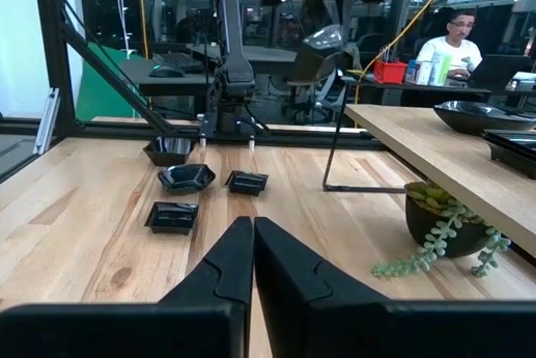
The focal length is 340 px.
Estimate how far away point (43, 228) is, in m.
0.412
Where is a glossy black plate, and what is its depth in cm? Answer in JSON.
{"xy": [187, 180], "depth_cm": 51.1}
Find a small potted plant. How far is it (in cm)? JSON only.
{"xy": [451, 232], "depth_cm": 35.3}
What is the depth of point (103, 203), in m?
0.477
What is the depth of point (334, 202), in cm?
51.1
